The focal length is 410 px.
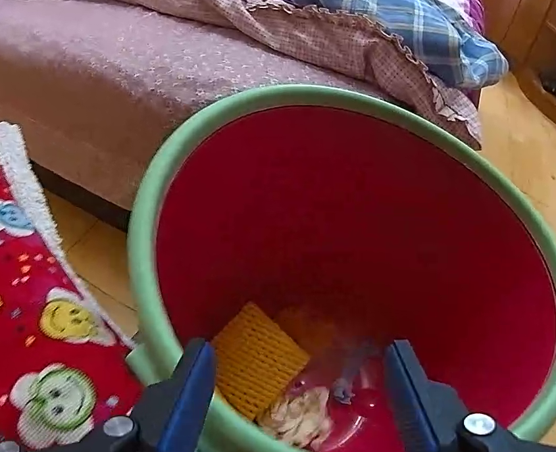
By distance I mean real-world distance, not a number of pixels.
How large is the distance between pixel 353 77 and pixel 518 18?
7.091 feet

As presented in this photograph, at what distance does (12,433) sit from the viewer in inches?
4.69

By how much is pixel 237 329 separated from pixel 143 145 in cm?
37.5

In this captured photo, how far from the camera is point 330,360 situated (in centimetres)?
36.3

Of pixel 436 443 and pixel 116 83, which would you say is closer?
pixel 436 443

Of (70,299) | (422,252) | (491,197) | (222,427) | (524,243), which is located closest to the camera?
(222,427)

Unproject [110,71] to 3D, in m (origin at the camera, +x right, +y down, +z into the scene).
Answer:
(-0.260, -0.239, 0.556)

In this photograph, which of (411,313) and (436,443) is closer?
(436,443)

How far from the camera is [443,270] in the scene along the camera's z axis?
301 mm

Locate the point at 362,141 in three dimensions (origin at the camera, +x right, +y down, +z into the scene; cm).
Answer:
(5.9, -6.0, 27.8)

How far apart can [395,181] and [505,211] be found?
85 millimetres

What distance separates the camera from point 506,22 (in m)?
1.969

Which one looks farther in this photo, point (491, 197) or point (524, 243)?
point (491, 197)

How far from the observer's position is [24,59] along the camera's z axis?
60.7 centimetres

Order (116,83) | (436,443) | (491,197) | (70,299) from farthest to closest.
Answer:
(116,83)
(491,197)
(70,299)
(436,443)

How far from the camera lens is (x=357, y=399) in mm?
330

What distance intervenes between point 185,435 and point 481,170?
0.827ft

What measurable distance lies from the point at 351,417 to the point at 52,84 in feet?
2.246

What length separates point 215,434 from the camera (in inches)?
5.22

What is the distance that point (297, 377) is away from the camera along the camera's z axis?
0.337 meters

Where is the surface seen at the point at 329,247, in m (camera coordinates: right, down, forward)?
(0.043, 0.018, 0.340)

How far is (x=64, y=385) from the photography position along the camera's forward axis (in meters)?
0.134

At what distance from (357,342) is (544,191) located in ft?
4.332
